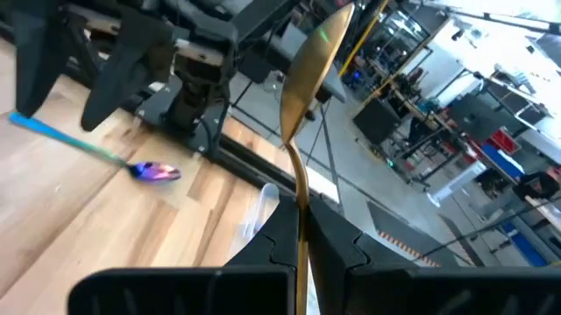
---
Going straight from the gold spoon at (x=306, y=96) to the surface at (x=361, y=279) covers 0.05 m.
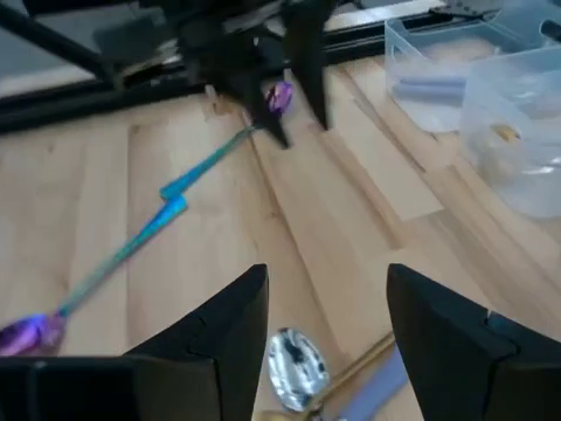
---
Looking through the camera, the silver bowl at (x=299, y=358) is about 0.23 m away.
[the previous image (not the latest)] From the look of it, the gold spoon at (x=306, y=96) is 0.09 m from the camera.
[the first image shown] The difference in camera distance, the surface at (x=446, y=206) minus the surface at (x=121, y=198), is 4.14 m.
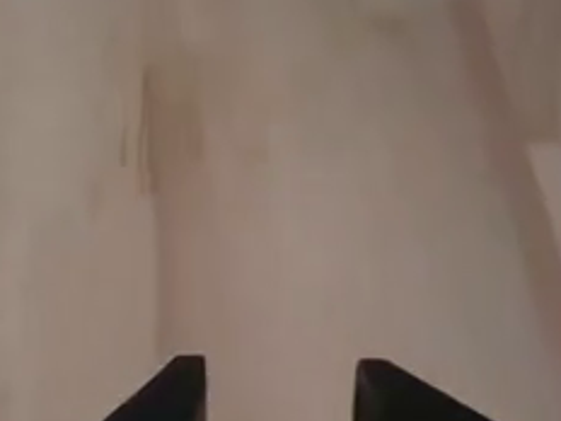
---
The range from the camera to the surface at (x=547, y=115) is 0.31 m.
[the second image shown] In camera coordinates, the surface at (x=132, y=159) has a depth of 0.42 m.
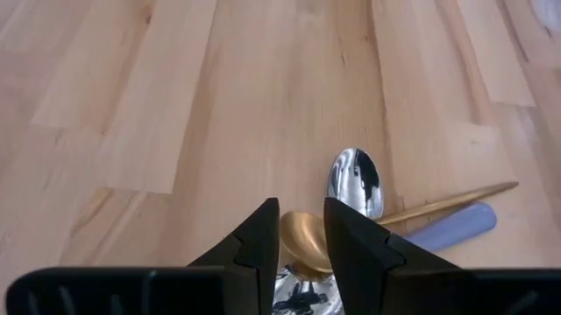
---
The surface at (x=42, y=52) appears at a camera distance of 0.19 m.
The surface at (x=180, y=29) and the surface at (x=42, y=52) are 0.09 m apart.
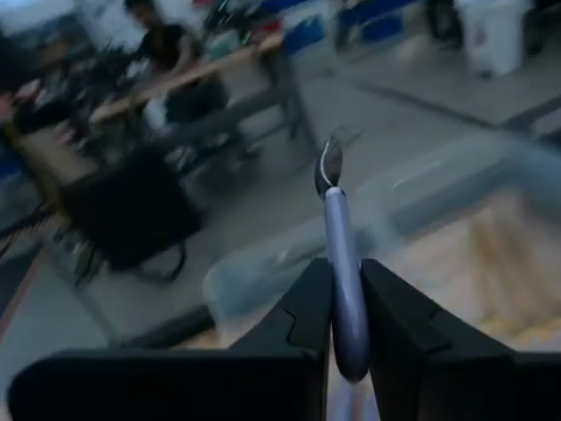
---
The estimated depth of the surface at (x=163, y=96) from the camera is 2.34 m.
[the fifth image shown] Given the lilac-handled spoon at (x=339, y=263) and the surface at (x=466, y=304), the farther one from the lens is the surface at (x=466, y=304).
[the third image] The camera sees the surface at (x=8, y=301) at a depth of 0.25 m.
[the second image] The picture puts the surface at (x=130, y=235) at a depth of 0.34 m.
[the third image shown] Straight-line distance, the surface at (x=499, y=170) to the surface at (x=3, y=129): 0.18 m.
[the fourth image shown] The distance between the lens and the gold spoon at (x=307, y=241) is 0.15 m.
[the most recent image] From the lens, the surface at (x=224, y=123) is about 2.45 m away.
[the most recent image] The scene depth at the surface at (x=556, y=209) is 0.27 m.
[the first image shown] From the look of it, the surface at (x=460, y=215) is 4.58 m from the camera.
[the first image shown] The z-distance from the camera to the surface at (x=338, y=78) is 1.03 m.
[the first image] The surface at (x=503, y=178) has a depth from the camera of 4.13 m.
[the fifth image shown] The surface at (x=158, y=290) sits 2.04 m from the camera.
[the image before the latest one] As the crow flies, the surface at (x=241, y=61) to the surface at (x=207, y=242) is 0.13 m.
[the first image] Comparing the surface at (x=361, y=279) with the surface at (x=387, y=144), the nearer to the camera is the surface at (x=361, y=279).
